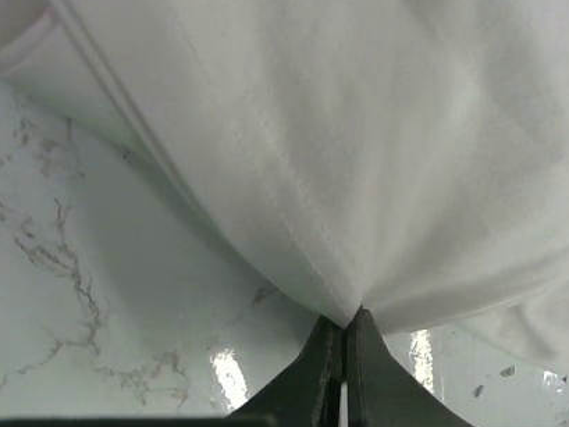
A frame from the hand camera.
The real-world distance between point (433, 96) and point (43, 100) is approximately 82 mm.
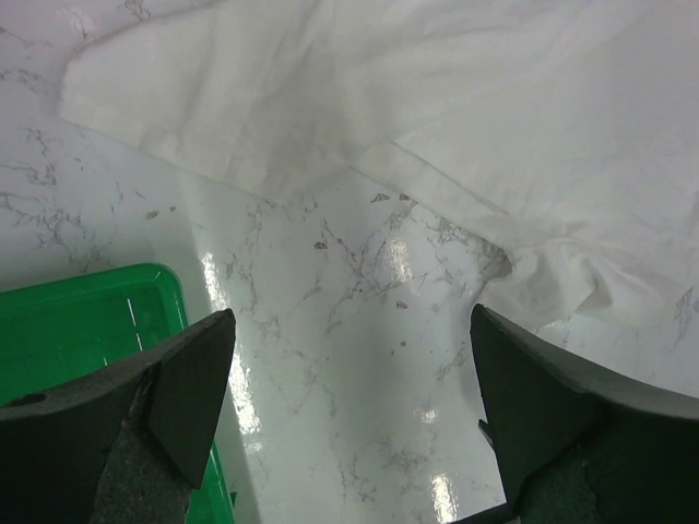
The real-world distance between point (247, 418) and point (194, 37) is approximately 291 mm.
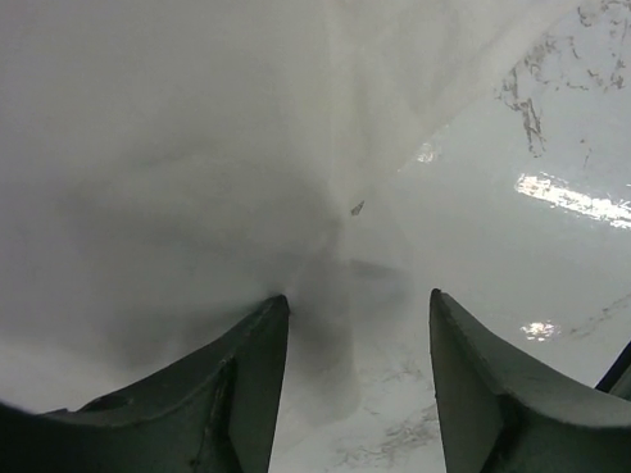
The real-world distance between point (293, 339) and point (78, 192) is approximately 75 mm.
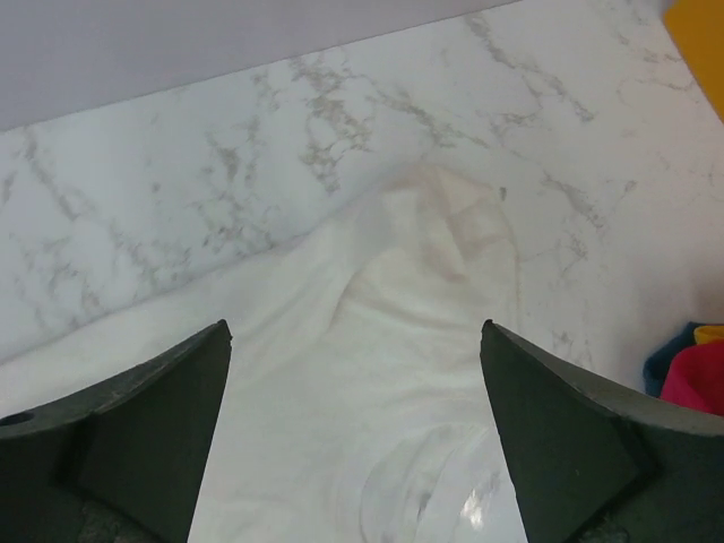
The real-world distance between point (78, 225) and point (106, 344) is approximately 108 mm.
